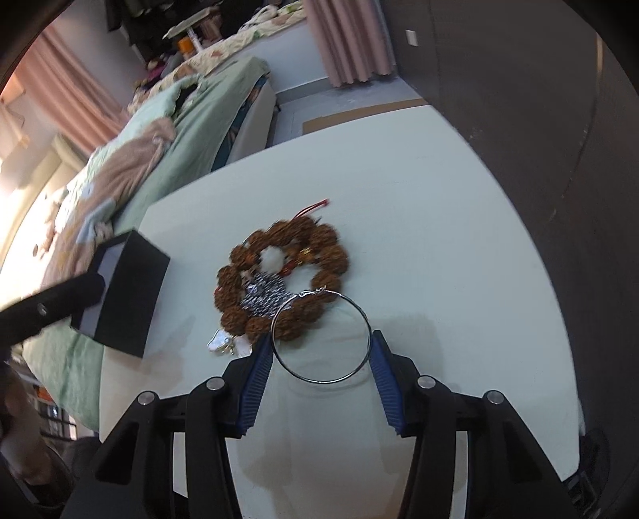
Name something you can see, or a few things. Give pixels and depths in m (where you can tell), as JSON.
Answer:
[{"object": "silver hoop", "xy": [320, 335]}, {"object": "white table", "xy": [439, 260], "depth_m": 0.142}, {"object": "brown bead bracelet", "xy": [280, 276]}]

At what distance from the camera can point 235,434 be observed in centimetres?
6.4

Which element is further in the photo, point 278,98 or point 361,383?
point 278,98

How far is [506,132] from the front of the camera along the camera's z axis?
45.6cm

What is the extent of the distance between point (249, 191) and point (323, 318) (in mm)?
165

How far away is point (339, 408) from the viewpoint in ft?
0.398

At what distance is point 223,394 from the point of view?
0.073 m

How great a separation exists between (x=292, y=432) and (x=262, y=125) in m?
1.174

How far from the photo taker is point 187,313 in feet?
0.633

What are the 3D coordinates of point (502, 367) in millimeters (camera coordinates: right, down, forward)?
(99, 51, 98)

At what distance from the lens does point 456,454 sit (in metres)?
0.085

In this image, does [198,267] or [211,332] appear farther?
[198,267]

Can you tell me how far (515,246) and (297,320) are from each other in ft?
0.498

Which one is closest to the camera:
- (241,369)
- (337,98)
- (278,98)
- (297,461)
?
(241,369)

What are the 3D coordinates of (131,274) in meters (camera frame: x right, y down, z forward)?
(-0.182, 0.000, 0.187)

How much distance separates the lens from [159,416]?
6.0 cm

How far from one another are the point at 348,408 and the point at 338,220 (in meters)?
0.131

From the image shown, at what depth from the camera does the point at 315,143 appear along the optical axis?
247 mm
